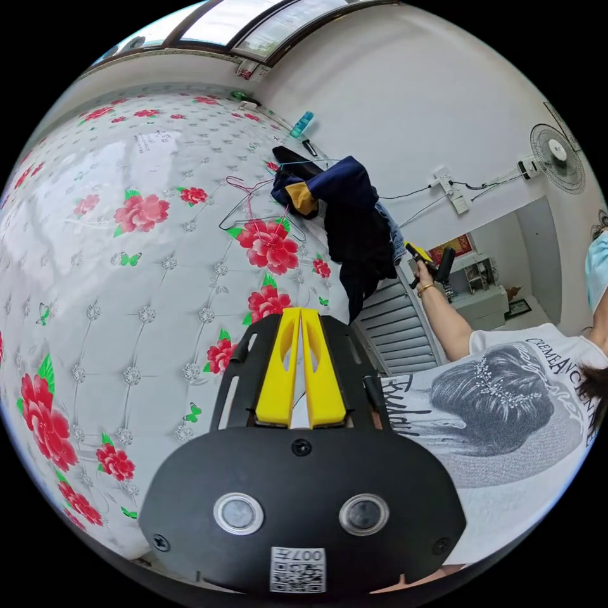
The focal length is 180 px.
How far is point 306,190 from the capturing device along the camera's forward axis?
48.8 cm

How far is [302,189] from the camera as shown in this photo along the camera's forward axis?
0.491 meters

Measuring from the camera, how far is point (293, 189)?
1.598 ft
